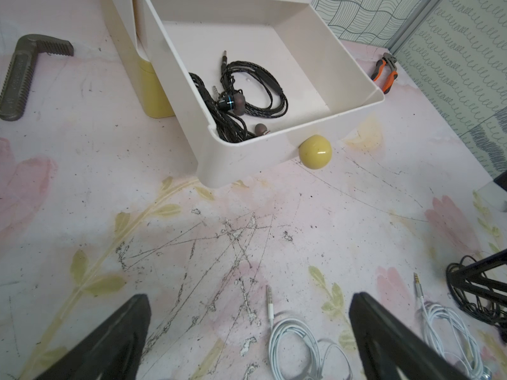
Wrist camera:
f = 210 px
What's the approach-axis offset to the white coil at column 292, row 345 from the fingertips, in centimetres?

5.5

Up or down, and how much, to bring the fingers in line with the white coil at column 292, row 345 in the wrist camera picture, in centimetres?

13.3 down

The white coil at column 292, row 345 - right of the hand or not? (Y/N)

Y.

